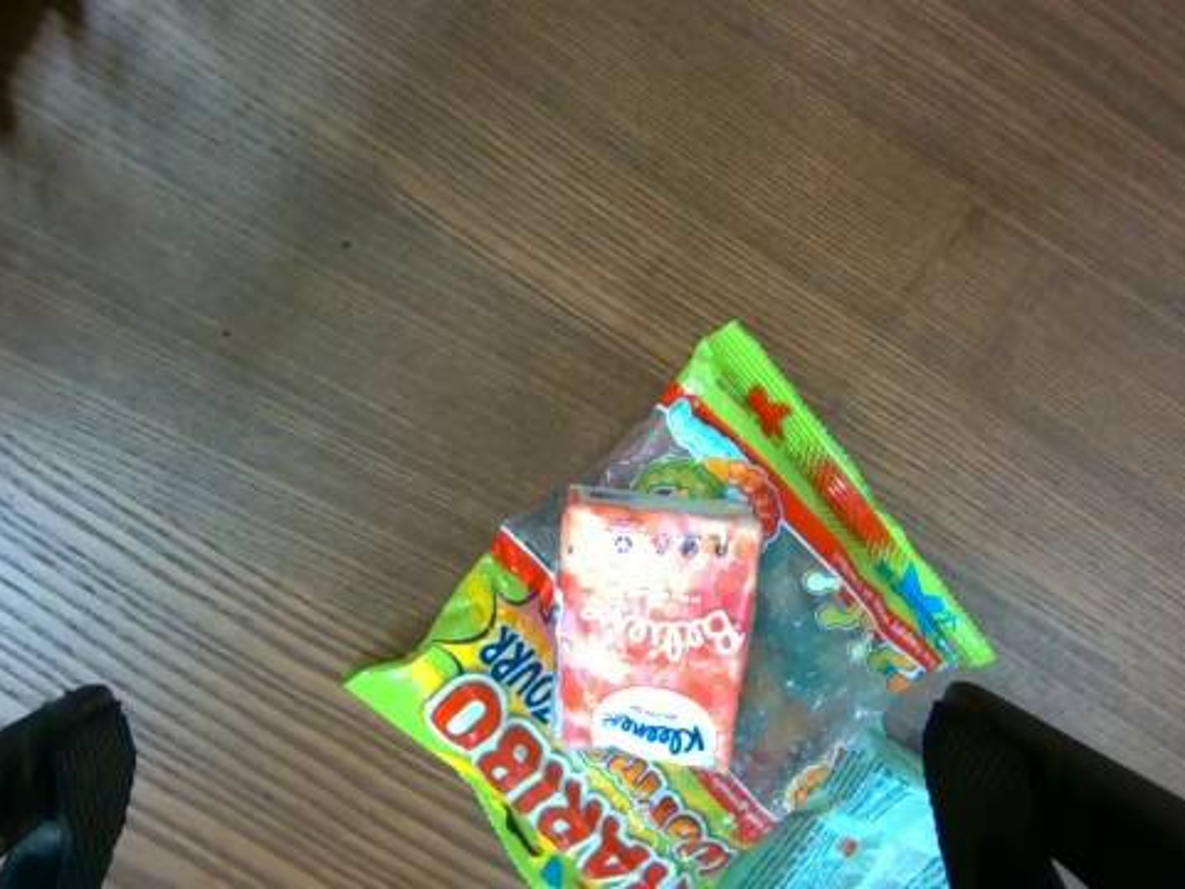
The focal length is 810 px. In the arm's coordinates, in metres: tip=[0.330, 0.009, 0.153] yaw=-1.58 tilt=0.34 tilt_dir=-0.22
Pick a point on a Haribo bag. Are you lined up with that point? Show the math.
Haribo bag: pixel (611, 818)
Spot straight below the gripper: (494, 485)
Offset right in the picture ≈ 0.036 m
Offset up in the picture ≈ -0.101 m
Picture right, in the arm's axes = (cos(yaw), sin(yaw)) = (cos(-1.58), sin(-1.58)) = (-0.009, -1.000)
Picture up, in the arm's axes = (-sin(yaw), cos(yaw)) = (1.000, -0.009)
Move = offset right · picture right + offset up · picture up = 0.036 · (-0.009, -1.000) + (-0.101) · (1.000, -0.009) = (-0.101, -0.035) m
New position = tip + move = (0.330, 0.009) + (-0.101, -0.035) = (0.229, -0.026) m
Length of the move = √((-0.101)² + (-0.035)²) = 0.107 m
Lined up (within 0.02 m)? 0.107 ≥ 0.02, so no
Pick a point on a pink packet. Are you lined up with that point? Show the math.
Pink packet: pixel (660, 554)
Spot straight below the gripper: (494, 485)
Offset right in the picture ≈ 0.042 m
Offset up in the picture ≈ -0.008 m
Picture right, in the arm's axes = (cos(yaw), sin(yaw)) = (cos(-1.58), sin(-1.58)) = (-0.009, -1.000)
Picture up, in the arm's axes = (-sin(yaw), cos(yaw)) = (1.000, -0.009)
Move = offset right · picture right + offset up · picture up = 0.042 · (-0.009, -1.000) + (-0.008) · (1.000, -0.009) = (-0.008, -0.042) m
New position = tip + move = (0.330, 0.009) + (-0.008, -0.042) = (0.322, -0.033) m
Length of the move = √((-0.008)² + (-0.042)²) = 0.043 m
Lined up (within 0.02 m)? 0.043 ≥ 0.02, so no
